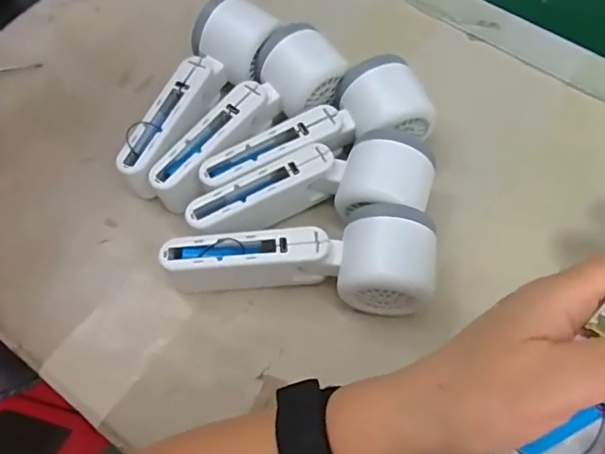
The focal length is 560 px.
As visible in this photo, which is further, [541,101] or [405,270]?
[541,101]

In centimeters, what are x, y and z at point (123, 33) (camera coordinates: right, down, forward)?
(-14.7, -15.9, 46.0)

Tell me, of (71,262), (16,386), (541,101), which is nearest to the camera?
(71,262)

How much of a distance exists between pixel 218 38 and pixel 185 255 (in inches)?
6.68

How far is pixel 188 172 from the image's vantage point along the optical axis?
373 mm

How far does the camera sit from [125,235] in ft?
1.294

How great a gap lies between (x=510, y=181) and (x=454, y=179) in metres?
0.040

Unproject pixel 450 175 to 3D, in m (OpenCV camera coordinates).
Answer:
(0.109, -0.038, 0.413)

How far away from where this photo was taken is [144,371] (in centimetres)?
35.2

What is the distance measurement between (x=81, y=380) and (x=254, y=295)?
0.391ft

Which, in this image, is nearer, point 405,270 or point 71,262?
point 405,270

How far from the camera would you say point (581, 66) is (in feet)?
1.435

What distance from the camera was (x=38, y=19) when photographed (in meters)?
0.470

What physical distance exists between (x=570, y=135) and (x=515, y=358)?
263mm

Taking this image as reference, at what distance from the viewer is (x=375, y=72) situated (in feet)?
1.284

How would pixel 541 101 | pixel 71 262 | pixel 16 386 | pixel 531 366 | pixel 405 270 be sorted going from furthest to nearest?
pixel 16 386
pixel 541 101
pixel 71 262
pixel 405 270
pixel 531 366

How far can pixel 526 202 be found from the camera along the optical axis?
401mm

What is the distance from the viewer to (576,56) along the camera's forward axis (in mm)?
443

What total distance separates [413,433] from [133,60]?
361 millimetres

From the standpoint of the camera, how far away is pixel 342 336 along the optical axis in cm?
35.7

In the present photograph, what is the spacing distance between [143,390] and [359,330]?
139 mm

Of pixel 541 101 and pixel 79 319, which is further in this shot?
pixel 541 101

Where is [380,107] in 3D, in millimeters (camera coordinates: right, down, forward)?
(54, -83, 387)
